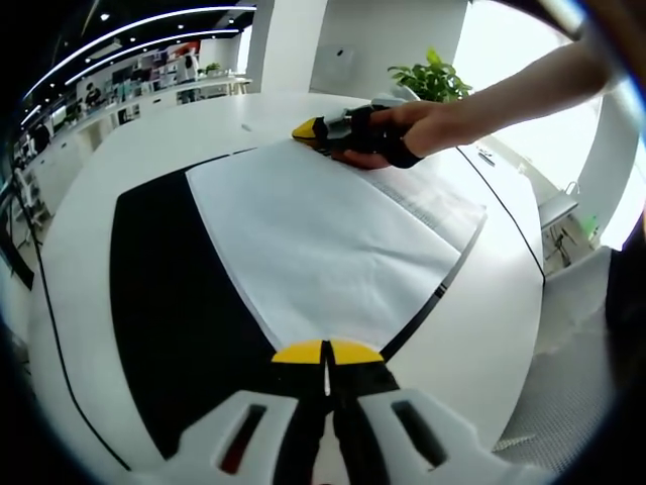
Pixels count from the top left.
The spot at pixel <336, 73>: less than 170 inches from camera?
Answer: yes
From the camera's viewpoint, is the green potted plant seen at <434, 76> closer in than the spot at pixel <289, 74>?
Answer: yes
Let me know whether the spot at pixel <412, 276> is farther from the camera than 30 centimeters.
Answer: no
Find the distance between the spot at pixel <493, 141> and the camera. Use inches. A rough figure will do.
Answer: Approximately 59 inches.
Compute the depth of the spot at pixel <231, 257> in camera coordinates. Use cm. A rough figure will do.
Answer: Somewhere near 16 centimeters.
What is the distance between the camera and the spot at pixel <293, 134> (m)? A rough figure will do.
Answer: Depth: 0.31 meters.
